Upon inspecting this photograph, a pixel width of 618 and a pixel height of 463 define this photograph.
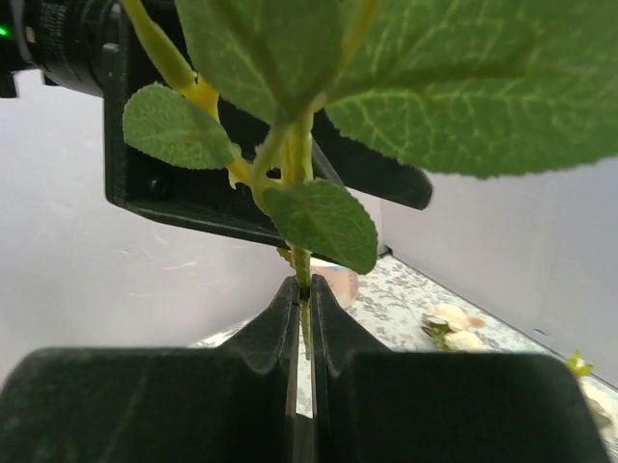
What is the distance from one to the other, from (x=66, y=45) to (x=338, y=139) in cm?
13.8

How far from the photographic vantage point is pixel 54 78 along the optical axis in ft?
0.649

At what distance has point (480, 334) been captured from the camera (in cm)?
65.4

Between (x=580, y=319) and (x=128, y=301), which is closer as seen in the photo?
(x=580, y=319)

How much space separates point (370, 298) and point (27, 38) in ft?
2.248

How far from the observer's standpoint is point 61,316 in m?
0.633

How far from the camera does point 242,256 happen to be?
2.508ft

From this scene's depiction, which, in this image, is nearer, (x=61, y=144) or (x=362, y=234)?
(x=362, y=234)

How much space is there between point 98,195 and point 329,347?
626 mm

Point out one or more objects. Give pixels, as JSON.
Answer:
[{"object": "thin stem", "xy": [301, 299]}]

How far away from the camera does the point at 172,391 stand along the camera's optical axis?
0.104 ft

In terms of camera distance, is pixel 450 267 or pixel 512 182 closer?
pixel 512 182

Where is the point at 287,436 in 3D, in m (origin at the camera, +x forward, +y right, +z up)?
(0.067, -0.004, -0.036)

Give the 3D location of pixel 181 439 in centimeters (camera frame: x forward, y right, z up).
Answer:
(2.9, -1.0, -1.6)

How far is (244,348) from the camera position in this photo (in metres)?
0.078

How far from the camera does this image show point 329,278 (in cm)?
72.0

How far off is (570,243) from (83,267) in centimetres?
75.7

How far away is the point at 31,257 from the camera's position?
1.905 feet
